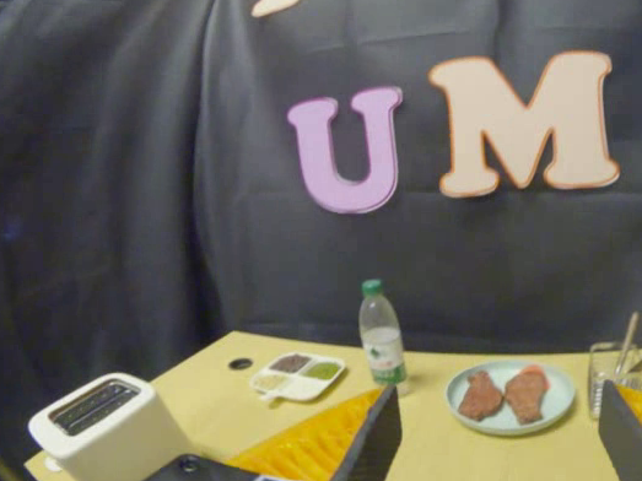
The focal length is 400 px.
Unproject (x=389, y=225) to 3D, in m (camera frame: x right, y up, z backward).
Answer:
(0.146, 0.037, -0.848)

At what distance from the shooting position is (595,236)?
24.58 inches

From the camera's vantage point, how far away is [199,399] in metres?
0.69

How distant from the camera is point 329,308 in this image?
982 millimetres

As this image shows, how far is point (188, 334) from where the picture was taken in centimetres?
104.6

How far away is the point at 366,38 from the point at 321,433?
0.90 m

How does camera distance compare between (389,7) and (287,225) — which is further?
(287,225)

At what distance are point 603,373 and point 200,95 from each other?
1.20 m

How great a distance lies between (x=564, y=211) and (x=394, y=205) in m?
0.35

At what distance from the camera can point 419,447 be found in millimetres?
480

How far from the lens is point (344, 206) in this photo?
2.946ft

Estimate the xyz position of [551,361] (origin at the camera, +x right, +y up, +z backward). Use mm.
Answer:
(392, -258, -603)

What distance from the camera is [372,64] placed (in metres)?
0.80

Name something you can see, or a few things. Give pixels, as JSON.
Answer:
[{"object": "white slotted toaster", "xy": [109, 431]}]

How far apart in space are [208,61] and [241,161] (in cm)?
37.3

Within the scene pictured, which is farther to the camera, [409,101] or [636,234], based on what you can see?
[409,101]

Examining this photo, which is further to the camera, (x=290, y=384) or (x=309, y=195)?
(x=309, y=195)

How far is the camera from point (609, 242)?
611 millimetres
